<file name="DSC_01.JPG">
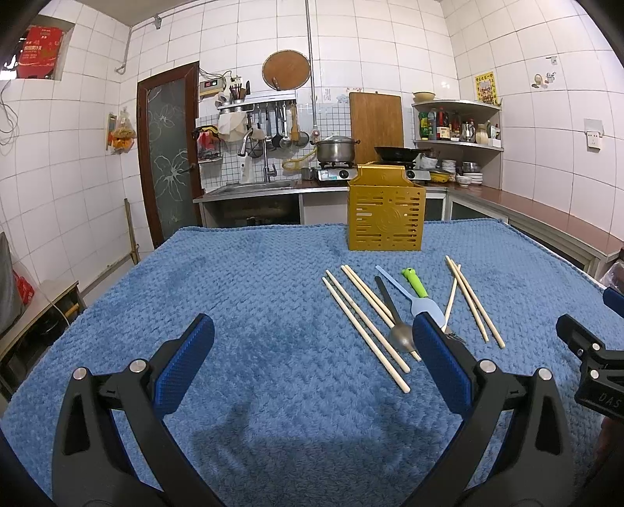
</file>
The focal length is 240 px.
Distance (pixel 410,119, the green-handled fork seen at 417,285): 186 centimetres.
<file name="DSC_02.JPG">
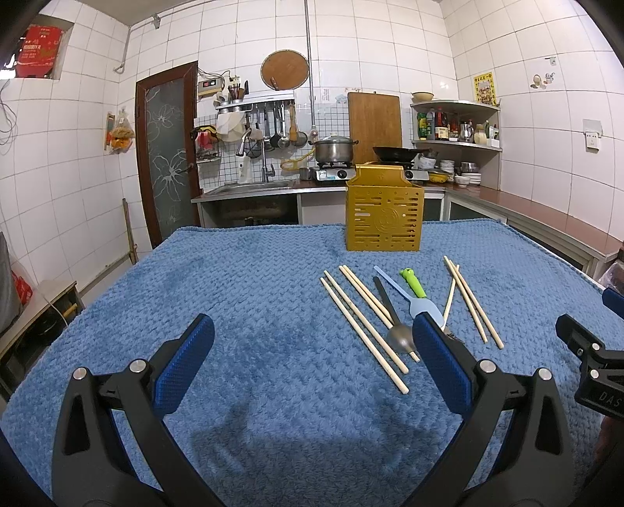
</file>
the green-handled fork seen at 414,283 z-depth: 33 centimetres.
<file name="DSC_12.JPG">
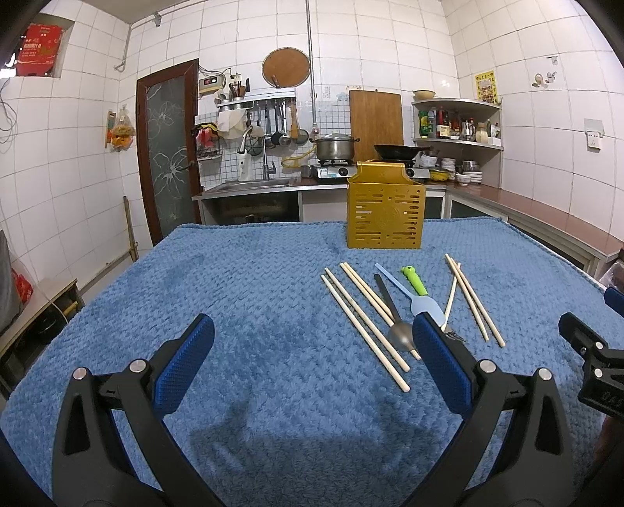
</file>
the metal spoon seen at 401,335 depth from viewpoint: 23 centimetres.
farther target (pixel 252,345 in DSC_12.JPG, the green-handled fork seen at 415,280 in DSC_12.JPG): The green-handled fork seen at 415,280 in DSC_12.JPG.
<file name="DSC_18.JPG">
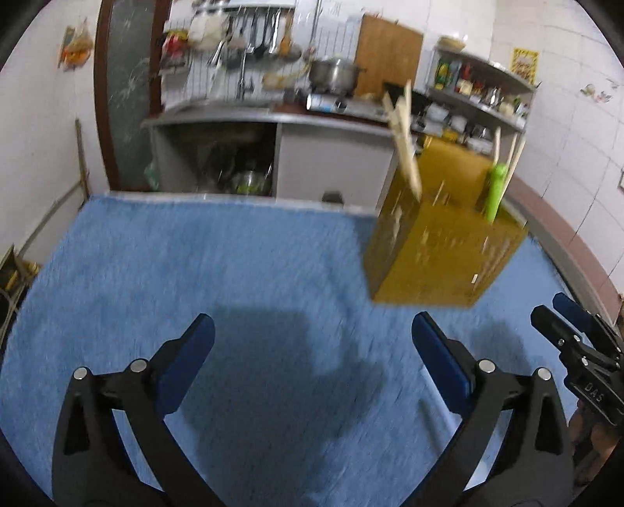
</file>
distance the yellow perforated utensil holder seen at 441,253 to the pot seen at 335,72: 108 centimetres.
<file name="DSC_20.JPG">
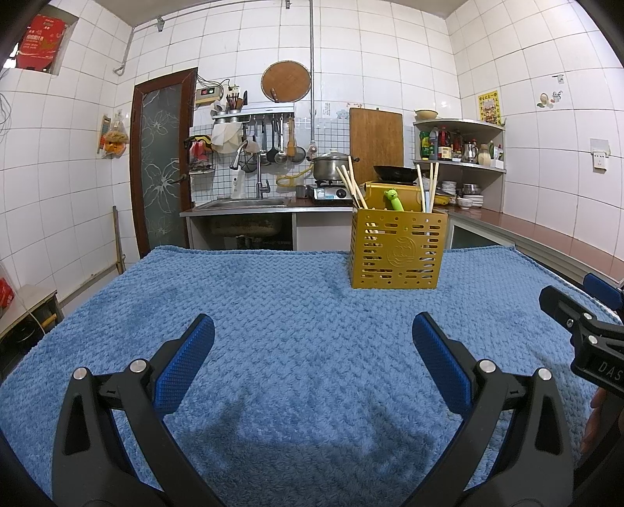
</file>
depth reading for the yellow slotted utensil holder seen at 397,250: 36 centimetres.
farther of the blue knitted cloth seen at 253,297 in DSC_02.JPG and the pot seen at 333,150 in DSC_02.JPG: The pot.
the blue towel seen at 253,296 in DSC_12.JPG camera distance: 33 centimetres.
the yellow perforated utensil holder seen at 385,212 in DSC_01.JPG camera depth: 44 centimetres.
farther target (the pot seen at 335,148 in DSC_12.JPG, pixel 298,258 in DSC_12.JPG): The pot seen at 335,148 in DSC_12.JPG.
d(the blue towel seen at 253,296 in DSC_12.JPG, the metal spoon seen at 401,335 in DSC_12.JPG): 20 centimetres.
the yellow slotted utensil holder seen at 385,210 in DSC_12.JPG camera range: 44 centimetres.
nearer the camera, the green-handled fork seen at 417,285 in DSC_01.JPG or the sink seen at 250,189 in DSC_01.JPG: The green-handled fork.
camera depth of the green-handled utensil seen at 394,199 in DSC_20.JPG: 39 centimetres.
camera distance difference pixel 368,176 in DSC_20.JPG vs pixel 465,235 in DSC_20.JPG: 59 centimetres.
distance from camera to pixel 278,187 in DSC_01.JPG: 132 centimetres.
